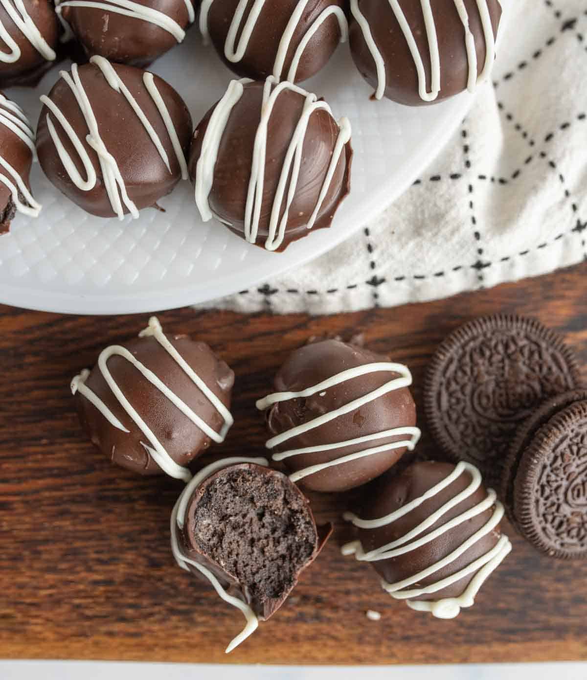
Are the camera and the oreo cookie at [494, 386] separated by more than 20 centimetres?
yes
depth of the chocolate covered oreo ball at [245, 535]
27.8 centimetres
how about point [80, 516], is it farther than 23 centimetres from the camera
yes
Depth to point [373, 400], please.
26.7 centimetres
